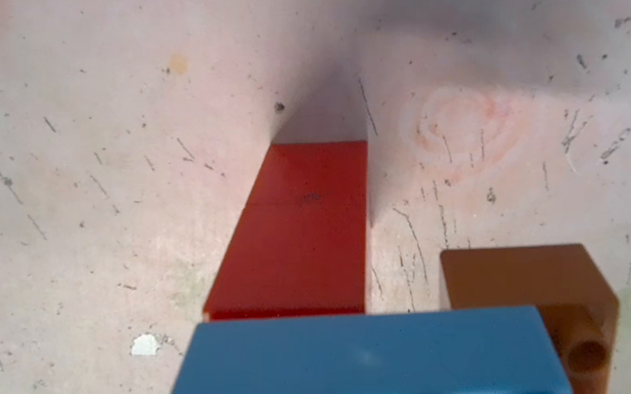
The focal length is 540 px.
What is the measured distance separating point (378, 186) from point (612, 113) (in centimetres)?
7.8

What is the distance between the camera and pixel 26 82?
17.9 cm

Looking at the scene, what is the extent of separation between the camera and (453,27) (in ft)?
0.512

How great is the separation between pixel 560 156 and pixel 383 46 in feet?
0.221

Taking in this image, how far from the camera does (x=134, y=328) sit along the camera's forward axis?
0.219 meters

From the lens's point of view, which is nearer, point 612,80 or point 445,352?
point 445,352

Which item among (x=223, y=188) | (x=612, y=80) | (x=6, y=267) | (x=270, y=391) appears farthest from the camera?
(x=6, y=267)

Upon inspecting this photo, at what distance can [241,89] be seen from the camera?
172 mm

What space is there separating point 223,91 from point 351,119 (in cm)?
4.2

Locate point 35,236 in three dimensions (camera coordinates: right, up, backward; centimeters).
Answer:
(-9.9, -1.2, -20.4)

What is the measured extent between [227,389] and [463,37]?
116 millimetres

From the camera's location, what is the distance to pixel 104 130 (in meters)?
0.183

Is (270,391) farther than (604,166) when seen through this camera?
No

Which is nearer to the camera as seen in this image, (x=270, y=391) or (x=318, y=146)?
(x=270, y=391)

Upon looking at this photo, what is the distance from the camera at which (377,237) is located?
190mm

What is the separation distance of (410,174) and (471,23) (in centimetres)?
5.0

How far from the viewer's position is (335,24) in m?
0.159

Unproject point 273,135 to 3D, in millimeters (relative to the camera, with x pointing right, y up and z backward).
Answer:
(-13, 19, -177)

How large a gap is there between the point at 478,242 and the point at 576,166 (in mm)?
40

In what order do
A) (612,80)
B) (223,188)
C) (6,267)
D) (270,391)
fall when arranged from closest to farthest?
(270,391), (612,80), (223,188), (6,267)

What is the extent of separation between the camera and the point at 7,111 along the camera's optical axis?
18.4 centimetres

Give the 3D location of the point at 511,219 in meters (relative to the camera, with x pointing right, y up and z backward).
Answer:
(0.068, -0.007, -0.182)

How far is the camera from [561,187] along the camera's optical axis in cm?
17.5
